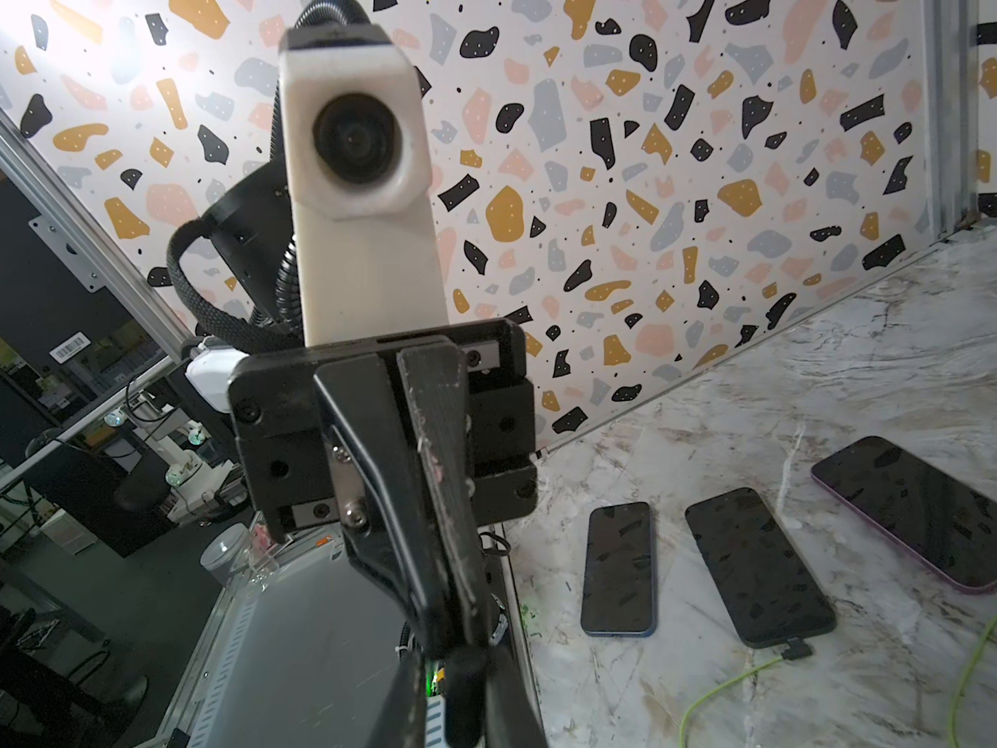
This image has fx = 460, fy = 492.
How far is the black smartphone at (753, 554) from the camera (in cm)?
39.7
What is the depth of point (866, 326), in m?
0.561
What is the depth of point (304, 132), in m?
0.111
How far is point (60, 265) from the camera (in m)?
0.707
